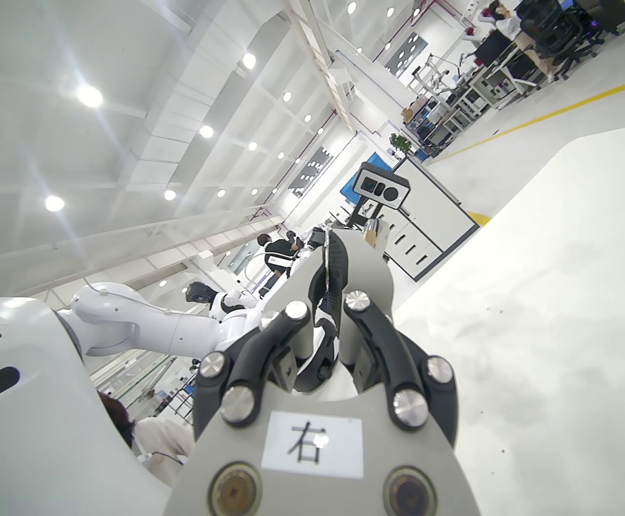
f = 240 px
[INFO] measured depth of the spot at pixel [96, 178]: 2.92 metres
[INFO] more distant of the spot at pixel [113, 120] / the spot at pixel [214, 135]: The spot at pixel [214, 135]
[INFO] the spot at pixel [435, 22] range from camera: 5.27 metres
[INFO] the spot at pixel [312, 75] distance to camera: 4.91 metres
